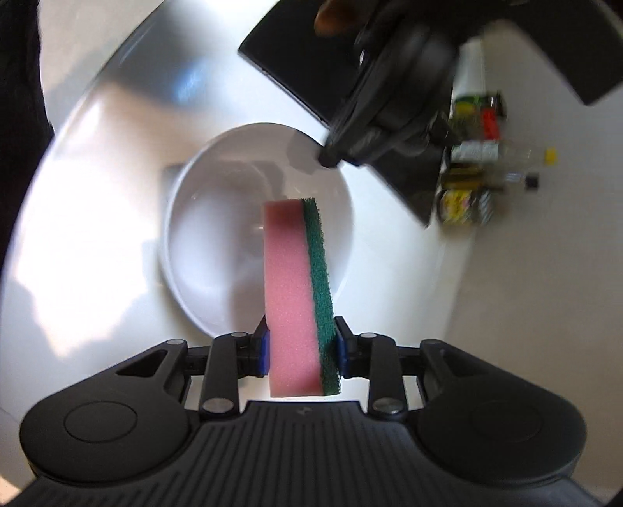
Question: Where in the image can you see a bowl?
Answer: (218,250)

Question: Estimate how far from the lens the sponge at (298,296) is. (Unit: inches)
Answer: 5.1 in

